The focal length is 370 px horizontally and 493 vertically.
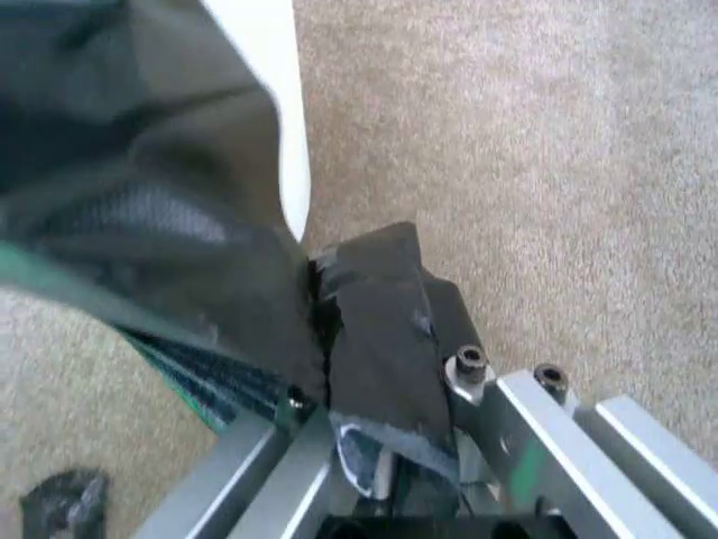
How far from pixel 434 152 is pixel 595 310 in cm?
17.2

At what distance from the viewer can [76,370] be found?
0.30 m

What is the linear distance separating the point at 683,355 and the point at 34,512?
1.650 feet

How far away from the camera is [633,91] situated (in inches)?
14.38

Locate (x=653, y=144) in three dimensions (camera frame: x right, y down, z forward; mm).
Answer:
(287, -92, 346)

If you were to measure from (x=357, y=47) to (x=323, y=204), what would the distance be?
0.503 feet

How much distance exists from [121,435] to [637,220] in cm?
45.7

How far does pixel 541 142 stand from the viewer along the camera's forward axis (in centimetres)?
34.9

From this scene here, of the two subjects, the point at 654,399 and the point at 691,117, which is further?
the point at 691,117

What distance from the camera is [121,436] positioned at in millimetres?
284

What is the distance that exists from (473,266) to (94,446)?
0.32 metres

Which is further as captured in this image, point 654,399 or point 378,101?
point 378,101

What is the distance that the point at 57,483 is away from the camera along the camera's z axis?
27.2 cm

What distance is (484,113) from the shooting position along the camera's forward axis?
362 millimetres

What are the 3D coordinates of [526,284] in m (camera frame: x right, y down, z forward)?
(0.145, 0.007, 0.307)

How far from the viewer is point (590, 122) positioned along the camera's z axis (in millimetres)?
355

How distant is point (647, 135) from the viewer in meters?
0.35

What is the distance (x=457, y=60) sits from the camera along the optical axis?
385 millimetres

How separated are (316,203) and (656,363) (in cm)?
29.7

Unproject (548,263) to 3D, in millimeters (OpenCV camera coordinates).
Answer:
(166, -6, 312)
